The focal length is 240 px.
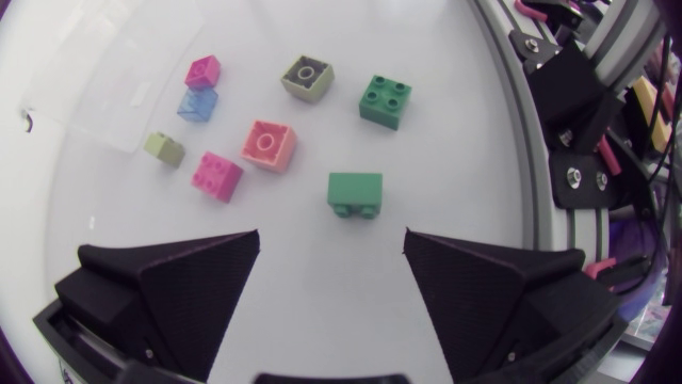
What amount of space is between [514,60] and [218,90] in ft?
0.935

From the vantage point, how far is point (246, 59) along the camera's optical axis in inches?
9.18

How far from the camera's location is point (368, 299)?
147 millimetres

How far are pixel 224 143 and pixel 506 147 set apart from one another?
24.4cm

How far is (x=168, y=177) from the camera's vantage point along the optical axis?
20.5cm

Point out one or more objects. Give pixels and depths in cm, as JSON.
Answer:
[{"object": "green brick", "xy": [355, 192], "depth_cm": 13.9}]

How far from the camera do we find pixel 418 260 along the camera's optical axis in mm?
91

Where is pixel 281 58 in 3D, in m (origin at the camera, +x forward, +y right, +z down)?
(0.223, -0.050, -0.118)

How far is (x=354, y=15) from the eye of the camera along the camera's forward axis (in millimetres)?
228

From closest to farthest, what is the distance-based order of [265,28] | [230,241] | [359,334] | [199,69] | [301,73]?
[230,241] < [359,334] < [301,73] < [199,69] < [265,28]

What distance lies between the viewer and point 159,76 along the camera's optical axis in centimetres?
26.5

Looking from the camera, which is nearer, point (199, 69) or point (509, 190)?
point (509, 190)

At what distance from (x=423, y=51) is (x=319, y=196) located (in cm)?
16.7

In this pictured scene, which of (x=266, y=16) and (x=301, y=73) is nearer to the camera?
(x=301, y=73)

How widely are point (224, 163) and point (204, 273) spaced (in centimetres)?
12.4

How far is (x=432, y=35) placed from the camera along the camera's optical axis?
20.4 cm

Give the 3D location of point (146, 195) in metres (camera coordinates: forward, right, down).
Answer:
(0.205, -0.200, 0.024)

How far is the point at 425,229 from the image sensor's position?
154 millimetres
